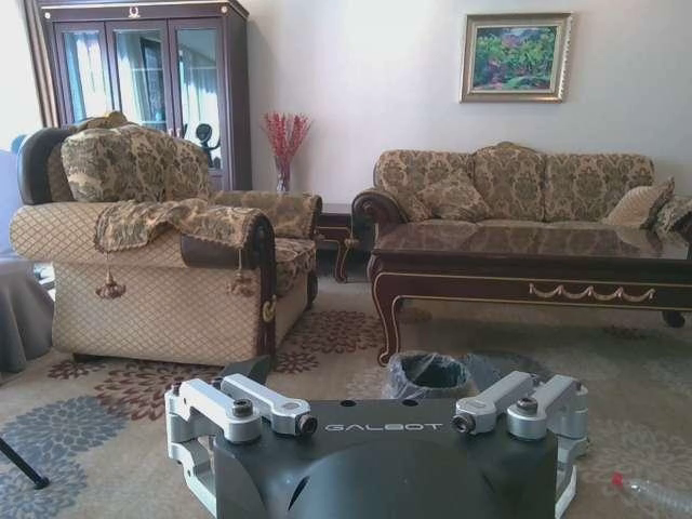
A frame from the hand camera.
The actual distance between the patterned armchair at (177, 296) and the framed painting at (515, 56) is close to 3155 millimetres.
